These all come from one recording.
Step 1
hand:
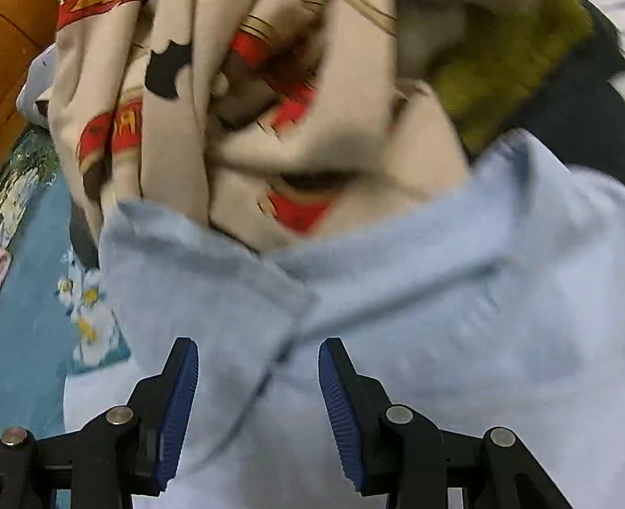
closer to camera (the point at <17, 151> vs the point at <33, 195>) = the point at <33, 195>
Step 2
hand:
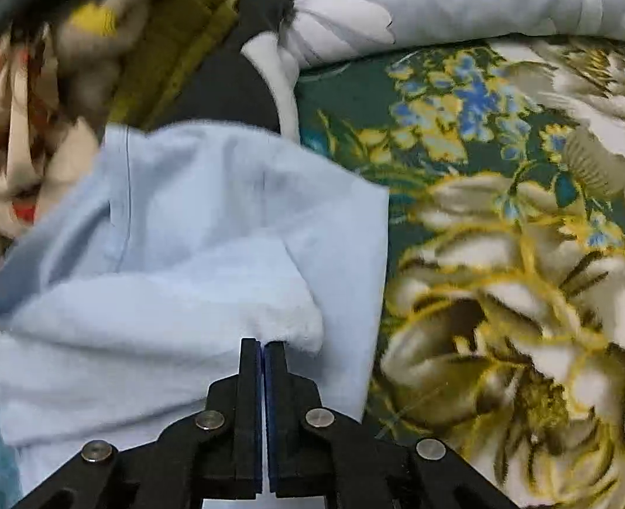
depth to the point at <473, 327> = 16.2 centimeters
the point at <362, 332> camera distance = 15.9 centimeters
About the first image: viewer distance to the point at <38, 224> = 45.5 centimeters
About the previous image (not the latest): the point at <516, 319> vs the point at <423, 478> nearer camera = the point at <423, 478>
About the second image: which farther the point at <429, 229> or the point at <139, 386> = the point at <429, 229>
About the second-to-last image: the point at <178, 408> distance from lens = 8.2 centimeters
